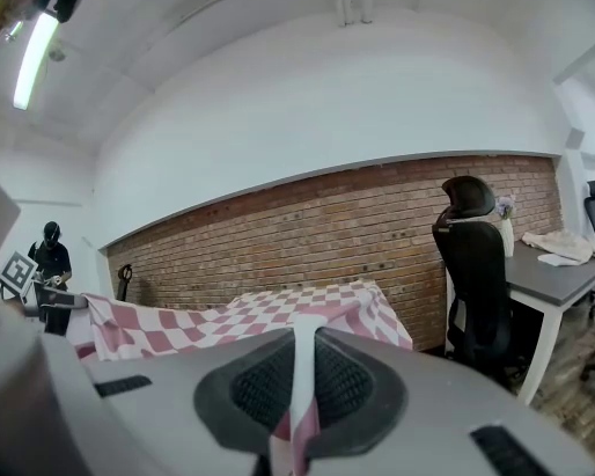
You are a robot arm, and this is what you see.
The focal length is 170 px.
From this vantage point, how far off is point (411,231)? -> Roughly 100.4 cm from the viewpoint.
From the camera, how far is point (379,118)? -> I'd estimate 91.8 cm.
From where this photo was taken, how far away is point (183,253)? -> I'd estimate 146.4 cm.
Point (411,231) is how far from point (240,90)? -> approx 165.6 cm
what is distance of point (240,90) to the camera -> That's 114.4 cm.
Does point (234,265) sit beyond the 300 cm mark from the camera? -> no
